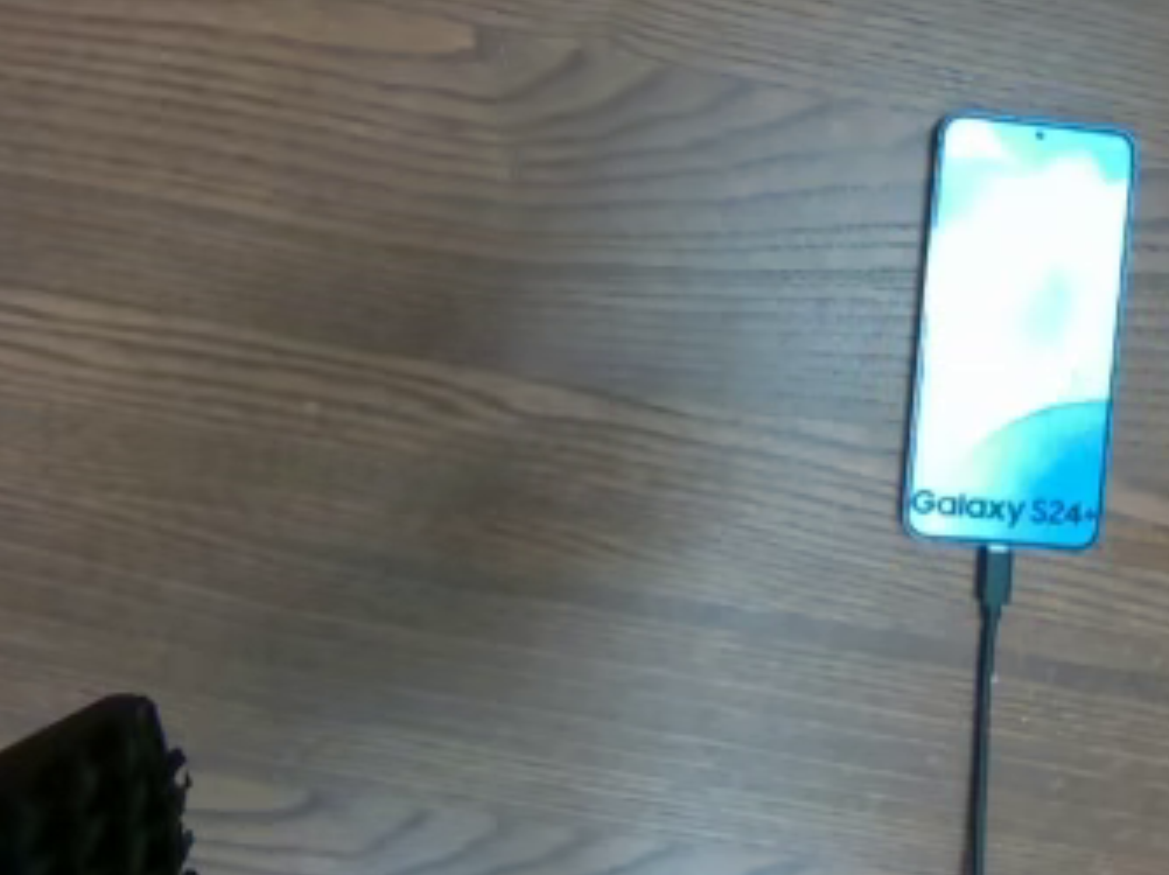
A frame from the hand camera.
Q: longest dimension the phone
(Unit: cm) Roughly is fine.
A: 16
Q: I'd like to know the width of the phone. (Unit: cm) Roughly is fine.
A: 7
